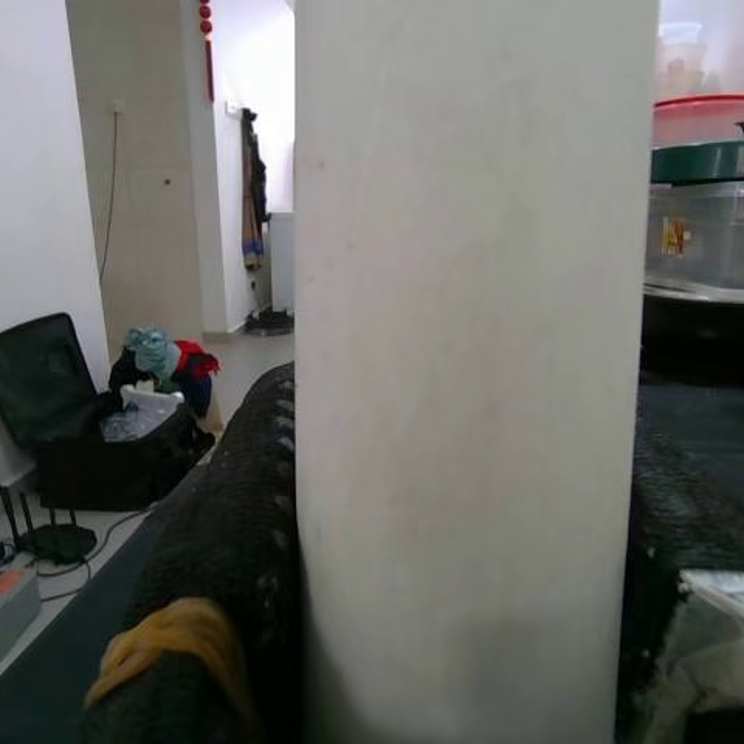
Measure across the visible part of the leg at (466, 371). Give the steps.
True size: about 3.3 cm
Edges: (296, 371), (637, 372)
Apparent size = sqrt((637 - 296)^2 + (372 - 371)^2) = 341 px
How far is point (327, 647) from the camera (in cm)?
6.0
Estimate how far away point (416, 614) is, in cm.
5.7
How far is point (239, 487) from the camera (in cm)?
6.3
